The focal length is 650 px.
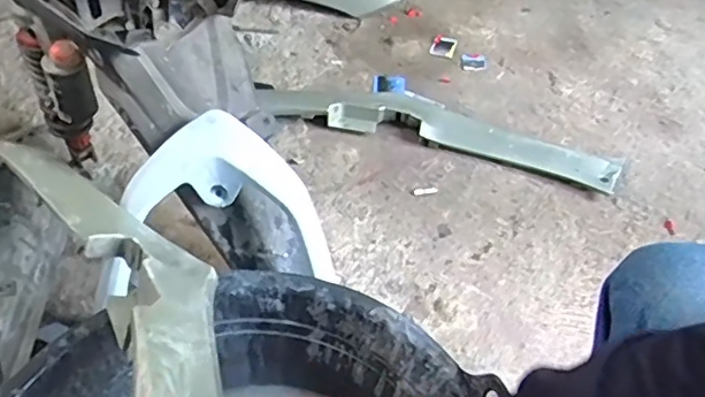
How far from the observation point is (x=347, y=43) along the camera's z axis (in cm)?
131.0

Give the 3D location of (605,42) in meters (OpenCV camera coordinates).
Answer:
(0.541, -0.335, 1.354)

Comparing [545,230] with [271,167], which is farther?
[545,230]

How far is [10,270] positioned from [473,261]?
61.6 centimetres

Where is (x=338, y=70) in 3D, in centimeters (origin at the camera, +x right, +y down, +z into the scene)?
(-2.6, -24.8, 125.3)

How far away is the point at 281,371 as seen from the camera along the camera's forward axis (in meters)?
0.711

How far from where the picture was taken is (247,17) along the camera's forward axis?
52.57 inches

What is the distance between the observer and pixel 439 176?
109.0 cm

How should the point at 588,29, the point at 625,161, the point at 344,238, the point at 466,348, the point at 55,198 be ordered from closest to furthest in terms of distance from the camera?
the point at 55,198 < the point at 466,348 < the point at 344,238 < the point at 625,161 < the point at 588,29

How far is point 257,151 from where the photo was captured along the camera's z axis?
77.1 centimetres

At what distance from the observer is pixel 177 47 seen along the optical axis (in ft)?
2.471

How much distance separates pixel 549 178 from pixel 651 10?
609 millimetres

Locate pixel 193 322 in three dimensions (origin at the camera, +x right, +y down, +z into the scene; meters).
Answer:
(-0.122, 0.095, 0.511)

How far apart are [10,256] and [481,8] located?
1.039 m

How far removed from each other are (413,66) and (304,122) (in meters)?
0.274

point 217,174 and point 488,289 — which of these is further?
point 488,289

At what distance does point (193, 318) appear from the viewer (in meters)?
0.517

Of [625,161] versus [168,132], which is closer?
[168,132]

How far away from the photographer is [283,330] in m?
0.685

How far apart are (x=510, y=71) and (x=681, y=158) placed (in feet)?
1.165

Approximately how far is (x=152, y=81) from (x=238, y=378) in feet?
1.141

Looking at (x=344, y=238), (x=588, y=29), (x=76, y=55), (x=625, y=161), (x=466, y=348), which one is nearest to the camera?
(x=76, y=55)

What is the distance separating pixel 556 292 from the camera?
95.6 centimetres
